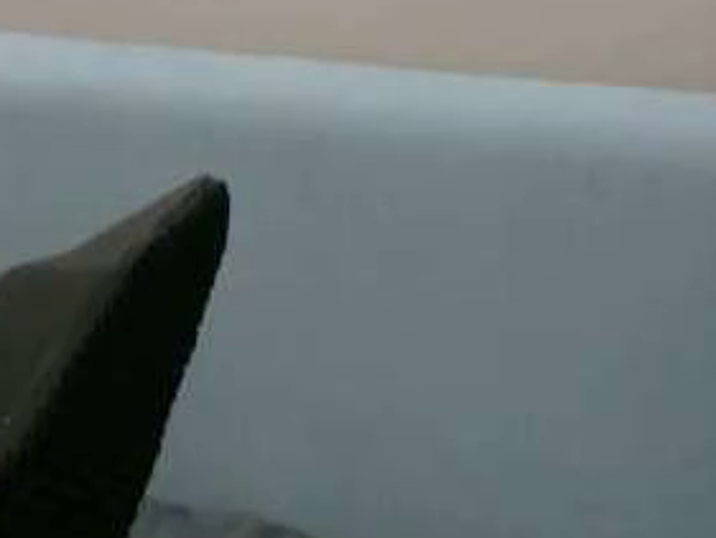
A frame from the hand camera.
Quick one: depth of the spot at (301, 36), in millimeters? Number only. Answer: 594
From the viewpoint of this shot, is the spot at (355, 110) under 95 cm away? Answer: Yes
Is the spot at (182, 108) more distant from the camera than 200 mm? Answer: Yes
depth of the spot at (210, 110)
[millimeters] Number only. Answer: 489
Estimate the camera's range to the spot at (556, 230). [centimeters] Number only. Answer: 39.8
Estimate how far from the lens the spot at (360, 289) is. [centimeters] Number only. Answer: 45.5
